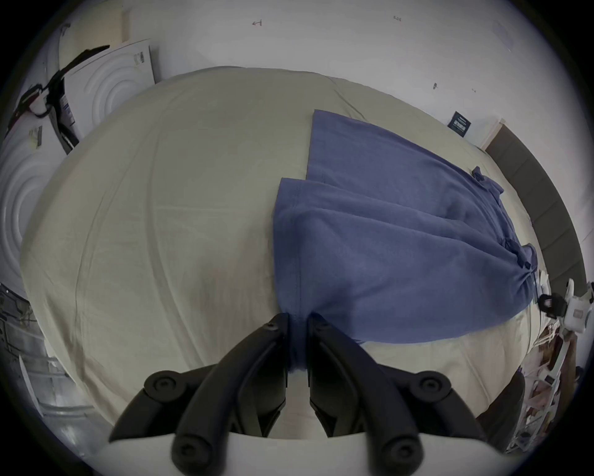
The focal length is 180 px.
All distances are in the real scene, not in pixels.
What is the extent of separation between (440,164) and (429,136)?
0.803 feet

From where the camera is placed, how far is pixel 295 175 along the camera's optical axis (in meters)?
0.201

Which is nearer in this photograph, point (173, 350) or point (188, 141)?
point (173, 350)

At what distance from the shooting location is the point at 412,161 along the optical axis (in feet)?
0.825

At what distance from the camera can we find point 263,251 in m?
0.154

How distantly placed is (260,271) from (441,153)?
52.7 centimetres

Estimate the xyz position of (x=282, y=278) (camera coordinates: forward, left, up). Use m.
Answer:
(0.146, 0.012, -0.034)

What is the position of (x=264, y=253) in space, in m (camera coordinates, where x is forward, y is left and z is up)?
(0.153, 0.029, -0.013)

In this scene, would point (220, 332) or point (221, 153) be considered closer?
point (220, 332)

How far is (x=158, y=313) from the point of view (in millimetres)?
114

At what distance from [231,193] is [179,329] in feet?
0.471

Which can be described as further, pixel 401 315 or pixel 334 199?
pixel 334 199

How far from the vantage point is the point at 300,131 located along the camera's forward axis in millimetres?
251

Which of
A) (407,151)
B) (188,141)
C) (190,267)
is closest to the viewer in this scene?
(190,267)

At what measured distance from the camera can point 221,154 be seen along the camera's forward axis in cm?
20.7

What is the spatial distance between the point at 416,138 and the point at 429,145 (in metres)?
0.045

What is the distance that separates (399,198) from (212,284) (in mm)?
246

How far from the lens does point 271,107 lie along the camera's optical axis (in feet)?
0.957

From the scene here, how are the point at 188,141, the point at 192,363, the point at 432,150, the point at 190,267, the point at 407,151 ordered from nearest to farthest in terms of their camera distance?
the point at 192,363 → the point at 190,267 → the point at 188,141 → the point at 407,151 → the point at 432,150

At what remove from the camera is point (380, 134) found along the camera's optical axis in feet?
0.880

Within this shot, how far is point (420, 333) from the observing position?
0.140 m

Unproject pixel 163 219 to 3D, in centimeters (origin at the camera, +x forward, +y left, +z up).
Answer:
(15.4, 14.4, 2.1)

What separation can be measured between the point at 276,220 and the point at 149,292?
14.2 cm
